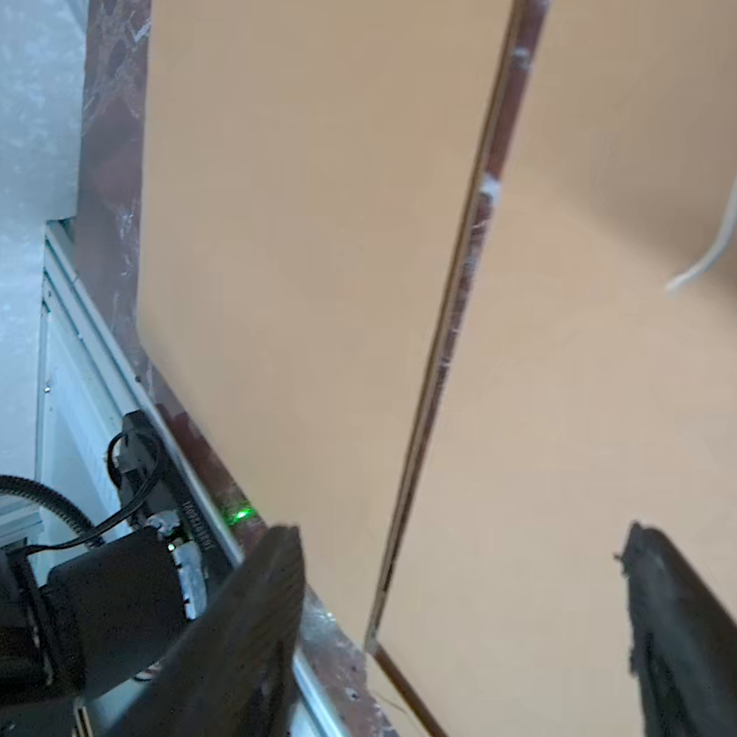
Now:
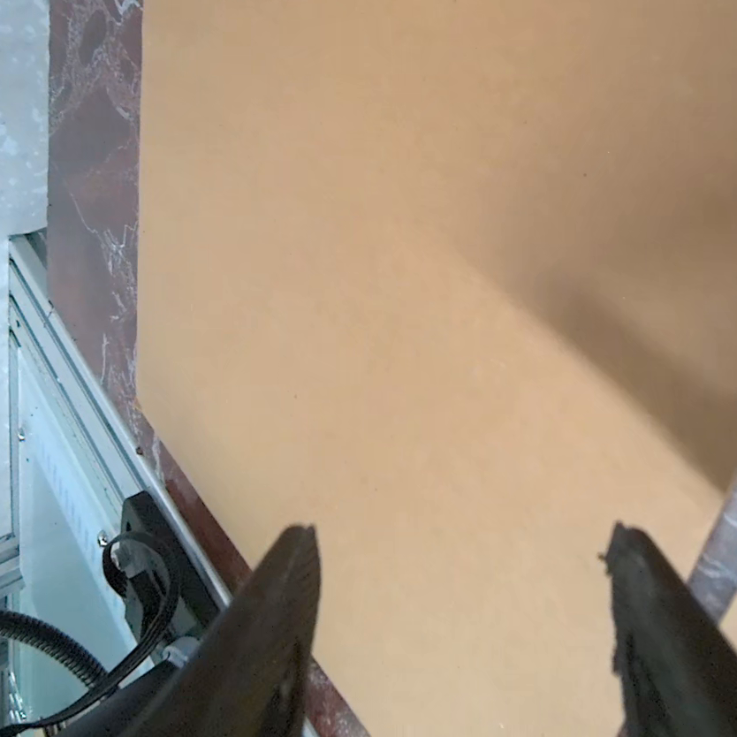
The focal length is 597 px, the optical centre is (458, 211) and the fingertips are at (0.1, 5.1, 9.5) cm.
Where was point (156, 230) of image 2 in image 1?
[155, 199]
